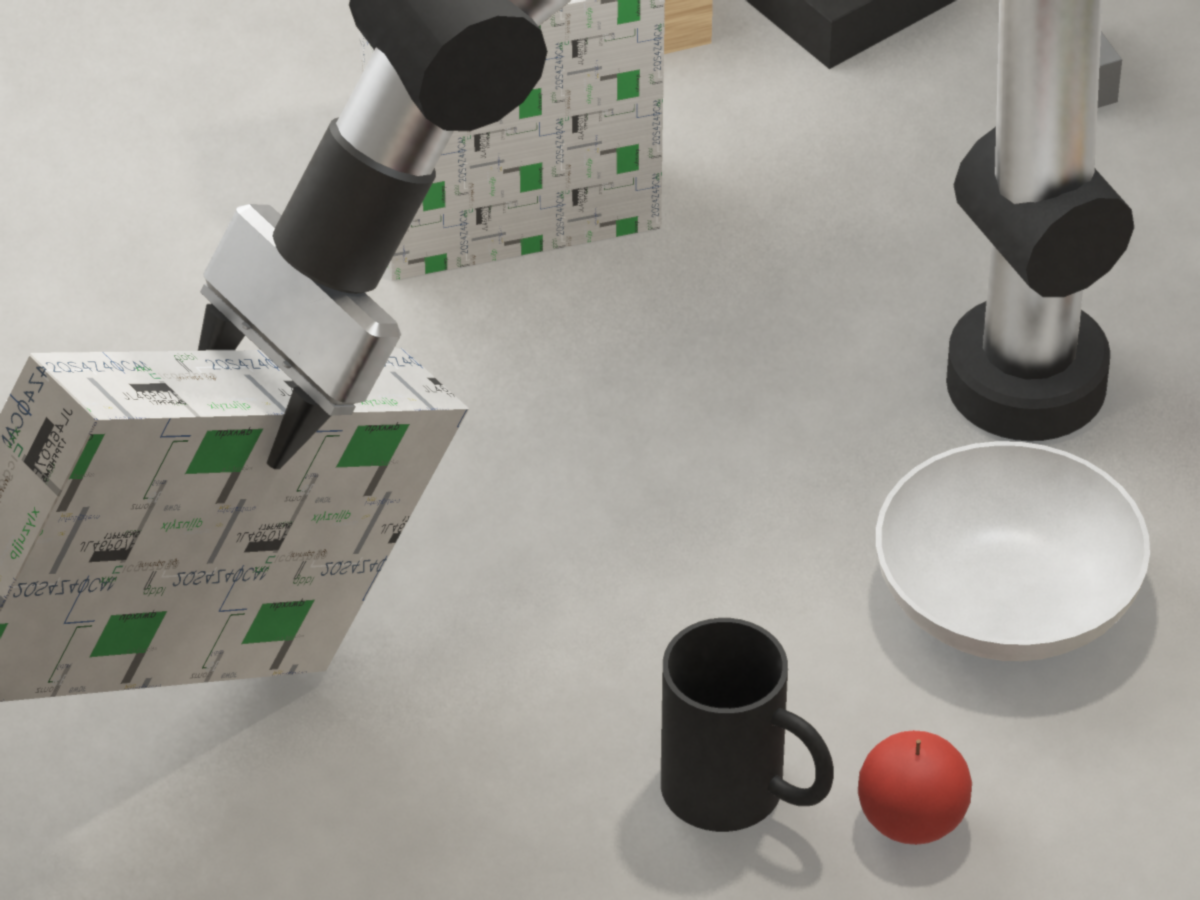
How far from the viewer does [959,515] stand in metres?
2.688

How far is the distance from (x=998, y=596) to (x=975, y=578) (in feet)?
0.059

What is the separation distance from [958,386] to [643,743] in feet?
1.016

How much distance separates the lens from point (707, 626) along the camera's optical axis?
2.521m

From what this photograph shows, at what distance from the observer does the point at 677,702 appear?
2.489 metres

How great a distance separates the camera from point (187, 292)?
2.829 meters

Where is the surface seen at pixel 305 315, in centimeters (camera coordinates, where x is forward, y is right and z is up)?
(240.7, -14.9, 6.8)

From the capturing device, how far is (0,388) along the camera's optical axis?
2774mm

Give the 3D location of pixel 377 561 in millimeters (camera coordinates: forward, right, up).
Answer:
(2578, -121, -60)

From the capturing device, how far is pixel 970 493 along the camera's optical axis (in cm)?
268.9

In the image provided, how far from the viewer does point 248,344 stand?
9.183 feet

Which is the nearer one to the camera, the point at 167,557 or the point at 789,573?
the point at 167,557

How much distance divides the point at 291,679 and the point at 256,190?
0.392 meters

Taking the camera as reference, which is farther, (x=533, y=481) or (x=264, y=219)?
(x=533, y=481)

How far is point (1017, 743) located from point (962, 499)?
166 mm

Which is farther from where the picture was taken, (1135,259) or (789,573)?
(1135,259)

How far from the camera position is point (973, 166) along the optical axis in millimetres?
2663
